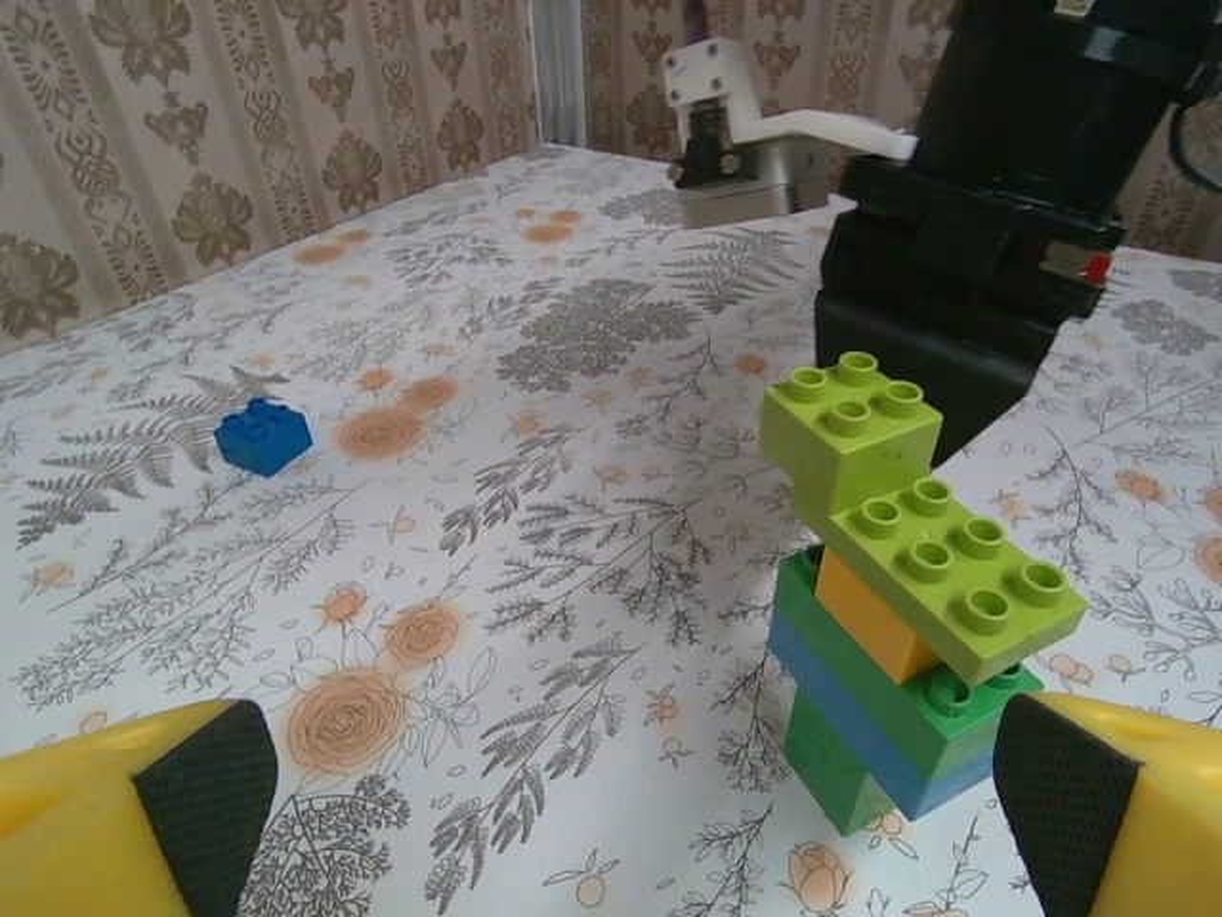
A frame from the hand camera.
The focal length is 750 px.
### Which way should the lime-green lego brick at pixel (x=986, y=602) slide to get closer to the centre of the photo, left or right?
Left

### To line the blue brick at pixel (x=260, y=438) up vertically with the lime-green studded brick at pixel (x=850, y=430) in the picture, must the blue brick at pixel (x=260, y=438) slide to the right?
Yes

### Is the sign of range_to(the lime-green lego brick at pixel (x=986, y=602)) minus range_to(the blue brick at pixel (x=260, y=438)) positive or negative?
Negative

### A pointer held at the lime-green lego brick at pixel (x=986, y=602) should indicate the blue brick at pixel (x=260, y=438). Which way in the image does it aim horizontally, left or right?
Left

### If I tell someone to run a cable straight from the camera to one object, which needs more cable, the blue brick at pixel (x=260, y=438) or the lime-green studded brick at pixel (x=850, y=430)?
The blue brick

